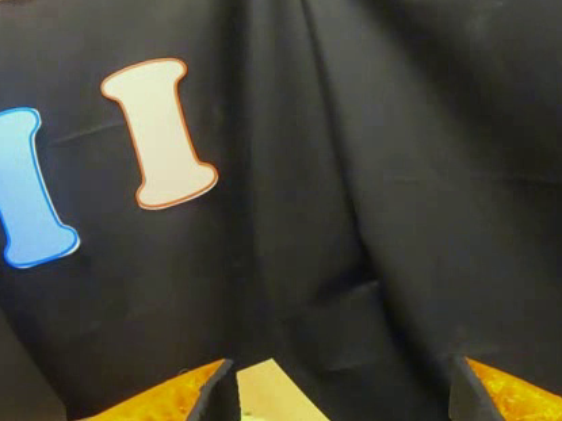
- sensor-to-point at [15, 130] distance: 58 centimeters
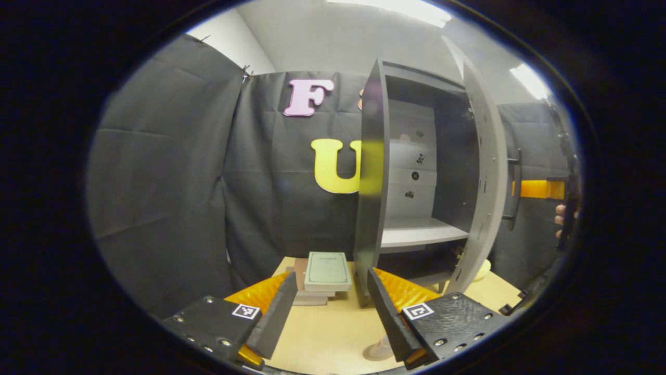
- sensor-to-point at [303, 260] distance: 74 centimeters
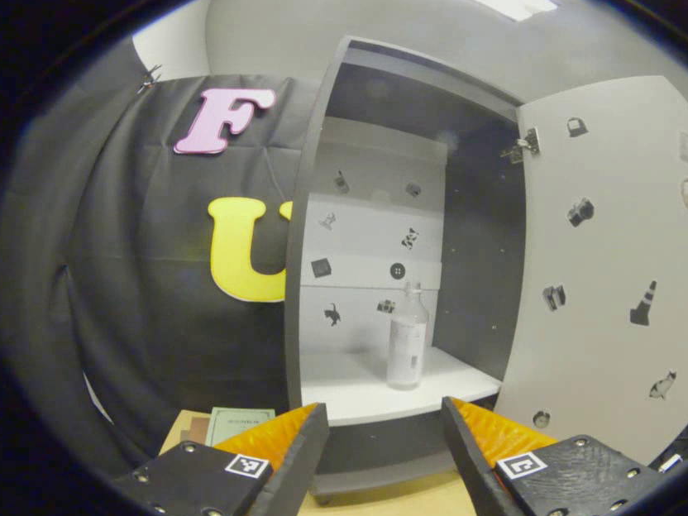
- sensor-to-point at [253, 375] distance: 69 centimeters
